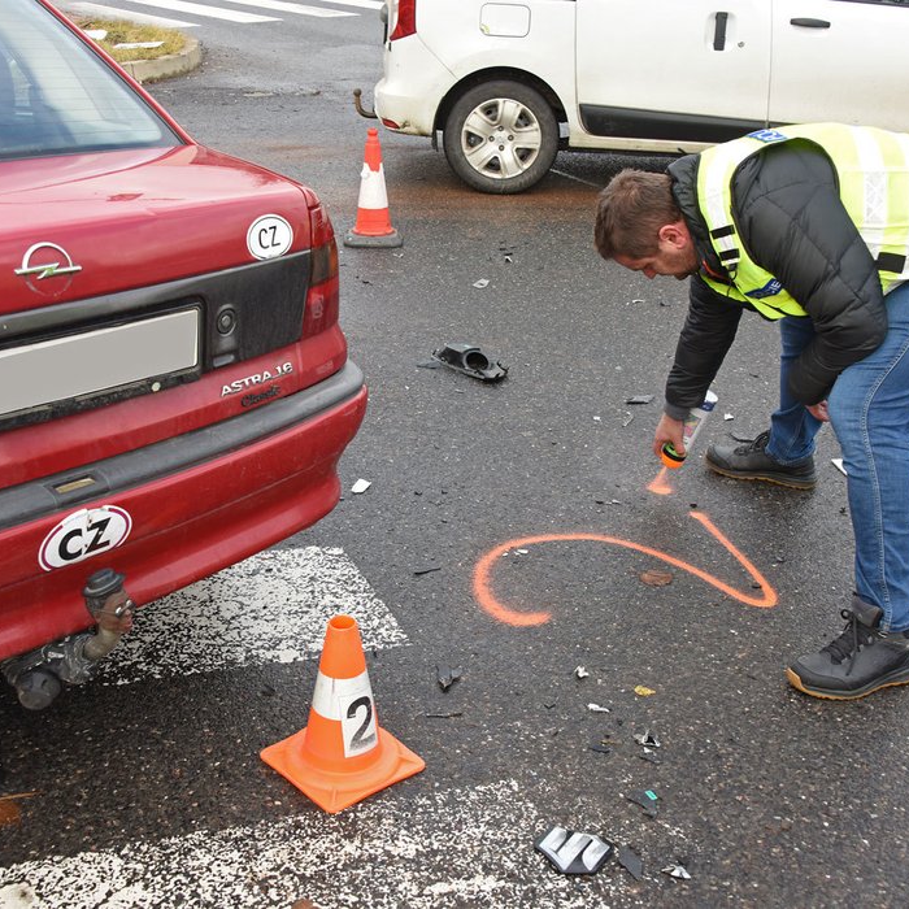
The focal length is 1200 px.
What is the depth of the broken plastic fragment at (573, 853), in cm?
266.4
